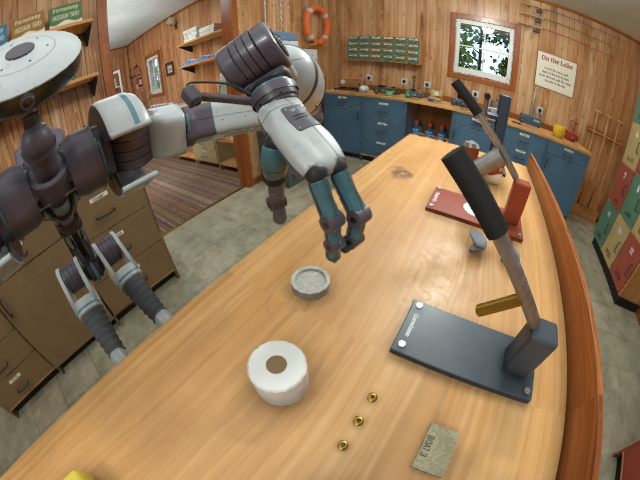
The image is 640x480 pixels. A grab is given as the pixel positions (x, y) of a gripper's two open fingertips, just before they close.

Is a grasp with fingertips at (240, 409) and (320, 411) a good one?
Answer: No

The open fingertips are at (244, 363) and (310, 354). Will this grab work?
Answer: Yes

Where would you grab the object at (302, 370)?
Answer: [[244, 386], [315, 365]]

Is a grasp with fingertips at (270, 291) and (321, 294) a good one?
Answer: No

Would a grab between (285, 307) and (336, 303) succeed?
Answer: No

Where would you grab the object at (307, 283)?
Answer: [[284, 286], [336, 283]]

